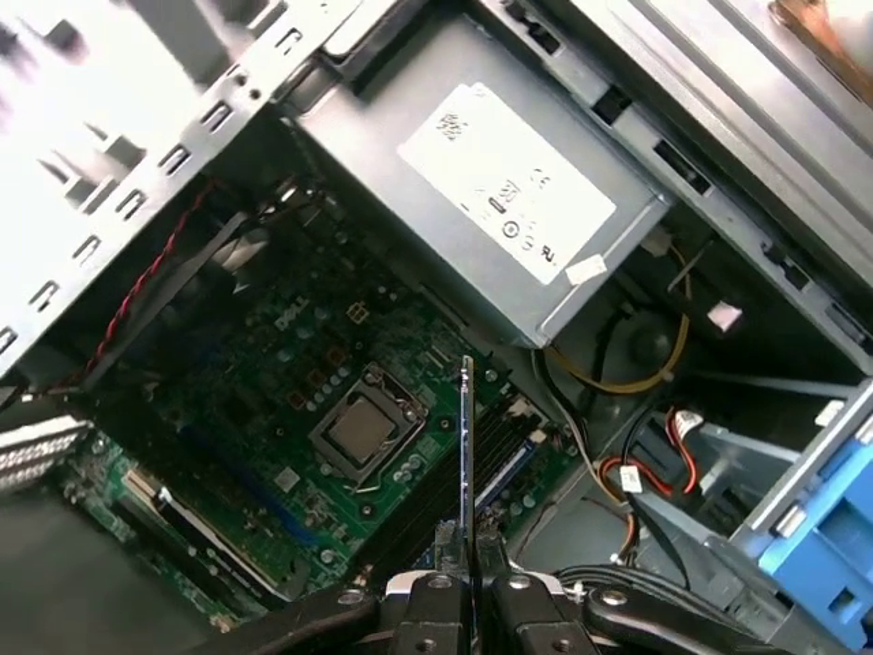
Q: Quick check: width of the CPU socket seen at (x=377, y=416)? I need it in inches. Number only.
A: 2.6
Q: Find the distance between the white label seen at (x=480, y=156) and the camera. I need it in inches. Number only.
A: 8.3
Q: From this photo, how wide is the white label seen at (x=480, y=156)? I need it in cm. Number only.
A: 4.3
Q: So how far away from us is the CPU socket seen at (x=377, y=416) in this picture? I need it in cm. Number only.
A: 34.3
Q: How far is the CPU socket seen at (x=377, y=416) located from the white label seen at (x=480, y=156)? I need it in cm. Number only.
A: 18.8
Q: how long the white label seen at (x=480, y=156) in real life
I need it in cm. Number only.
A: 7.8
